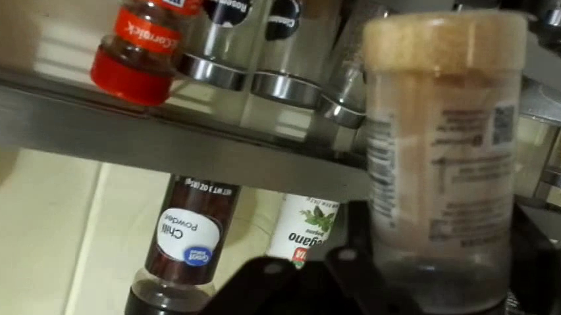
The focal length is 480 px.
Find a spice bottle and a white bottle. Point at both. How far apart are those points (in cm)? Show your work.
Spice bottle: pixel (445, 58), depth ≈ 11.5 cm
White bottle: pixel (307, 213), depth ≈ 35.5 cm
Difference across the image ≈ 7.2 cm
Depth difference = 35.5 − 11.5 = 24.0 cm
Straight-line distance = √(difference across the image² + depth difference²) = √(7.2² + 24.0²) = 25.1 cm
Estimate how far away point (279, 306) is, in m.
0.111
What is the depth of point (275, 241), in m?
0.372
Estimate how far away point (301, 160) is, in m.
0.299
